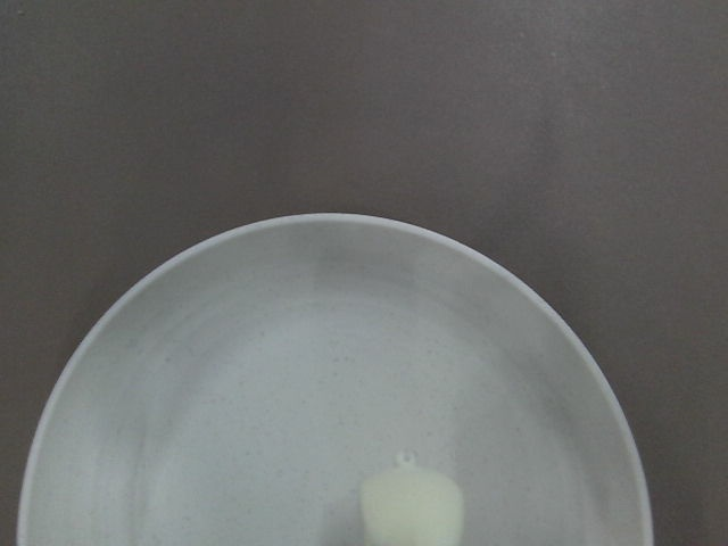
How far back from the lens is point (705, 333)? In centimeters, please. 19.1 centimeters
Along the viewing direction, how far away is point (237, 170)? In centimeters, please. 20.7 centimeters
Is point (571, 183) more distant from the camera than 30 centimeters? no
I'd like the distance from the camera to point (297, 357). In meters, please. 0.191 meters
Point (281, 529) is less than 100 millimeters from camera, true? no
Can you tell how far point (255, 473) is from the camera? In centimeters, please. 18.6 centimeters
